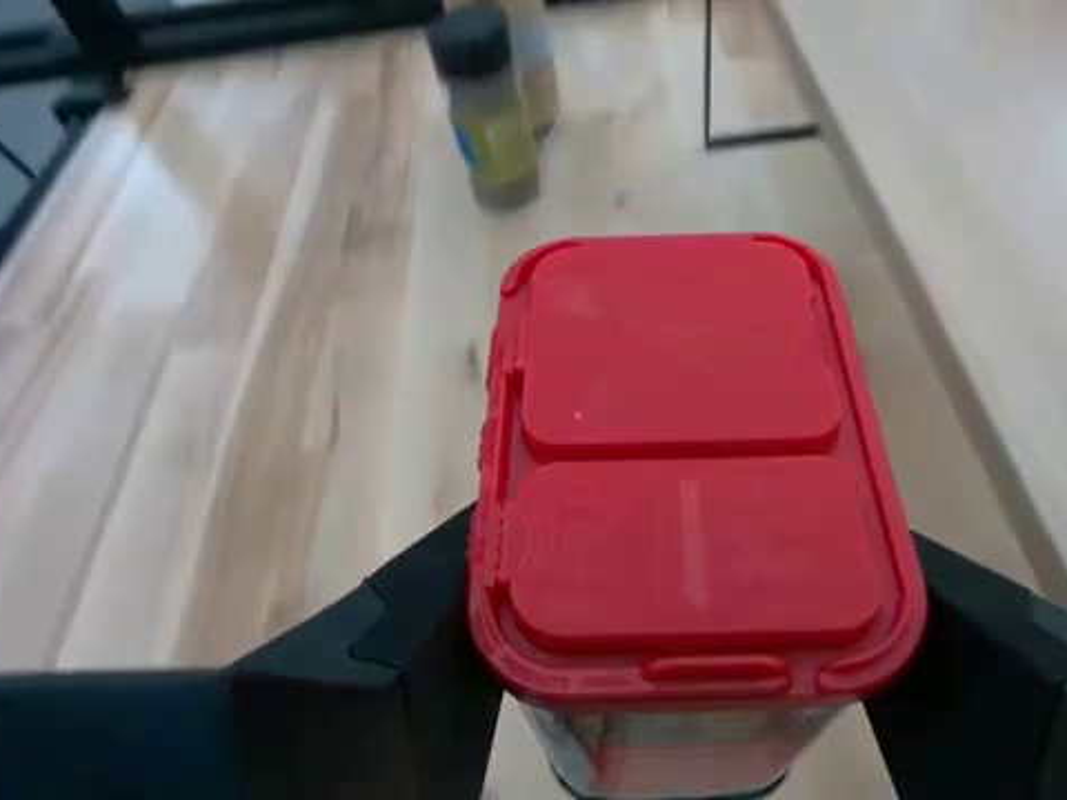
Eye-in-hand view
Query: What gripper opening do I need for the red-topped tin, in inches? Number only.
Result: 1.8
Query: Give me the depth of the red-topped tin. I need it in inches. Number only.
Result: 2.9
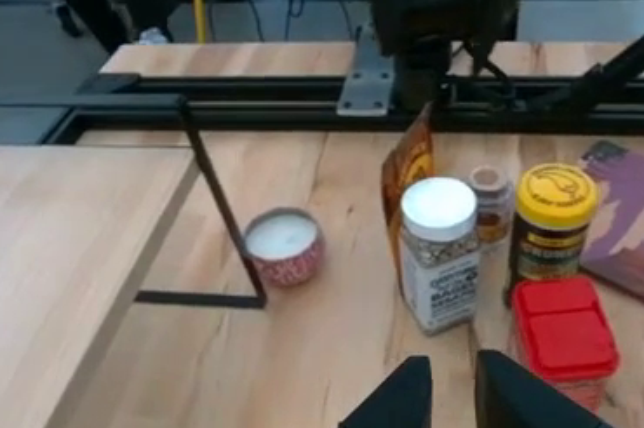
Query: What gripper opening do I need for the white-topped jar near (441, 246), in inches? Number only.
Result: 1.9
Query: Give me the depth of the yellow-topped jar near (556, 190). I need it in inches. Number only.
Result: 13.2
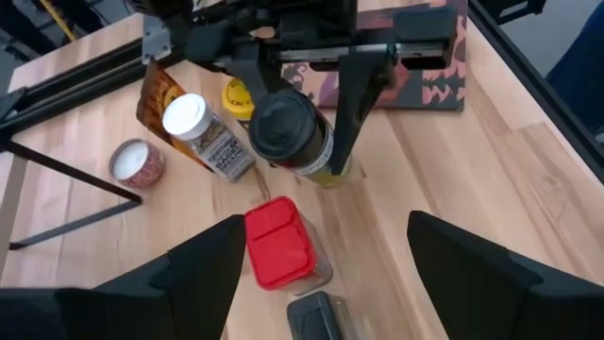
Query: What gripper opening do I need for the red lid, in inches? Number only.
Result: 1.9
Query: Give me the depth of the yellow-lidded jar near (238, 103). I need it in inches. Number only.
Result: 10.5
